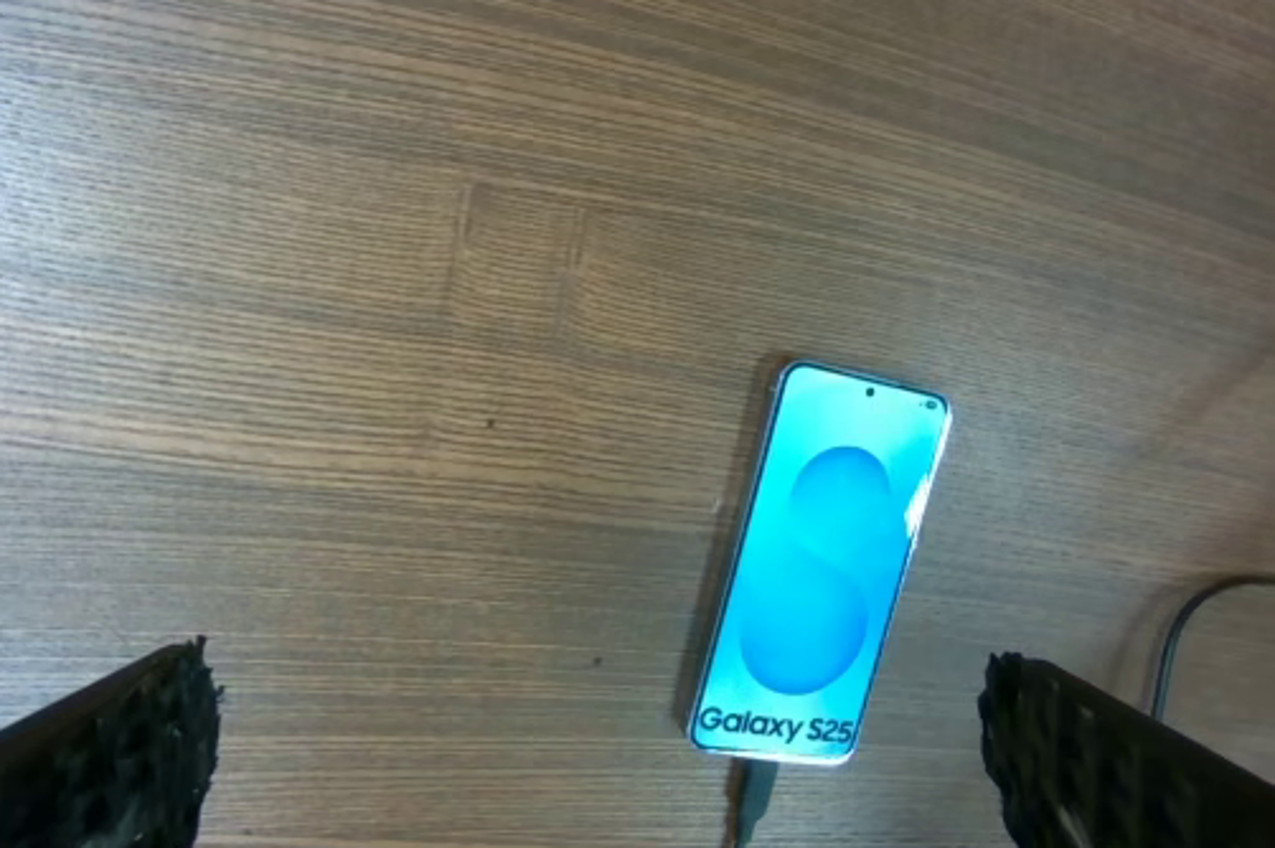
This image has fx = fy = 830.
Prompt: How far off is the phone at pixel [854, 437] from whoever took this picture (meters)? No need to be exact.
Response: Around 0.29m.

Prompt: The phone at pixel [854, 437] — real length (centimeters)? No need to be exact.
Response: Around 15cm.

